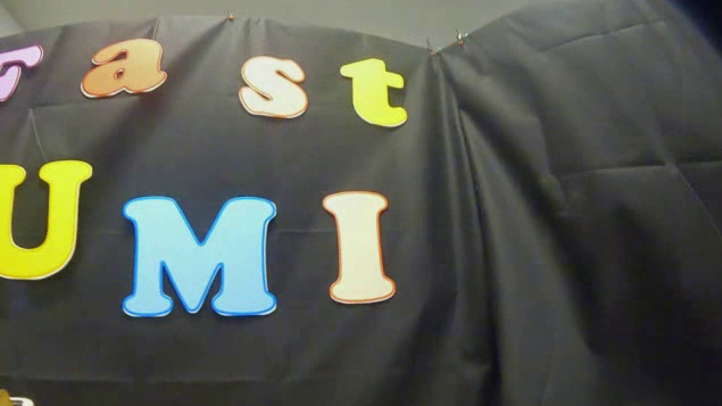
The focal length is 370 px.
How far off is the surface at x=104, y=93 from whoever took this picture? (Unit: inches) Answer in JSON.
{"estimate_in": 29.5}
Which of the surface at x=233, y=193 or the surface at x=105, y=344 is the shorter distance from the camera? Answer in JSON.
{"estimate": "surface at x=105, y=344"}
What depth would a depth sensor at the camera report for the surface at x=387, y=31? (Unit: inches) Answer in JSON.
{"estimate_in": 54.9}
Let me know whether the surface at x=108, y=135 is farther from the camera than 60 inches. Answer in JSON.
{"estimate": false}
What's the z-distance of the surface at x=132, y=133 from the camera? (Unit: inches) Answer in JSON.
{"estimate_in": 29.5}
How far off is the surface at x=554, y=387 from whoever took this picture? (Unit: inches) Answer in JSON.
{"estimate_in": 27.2}
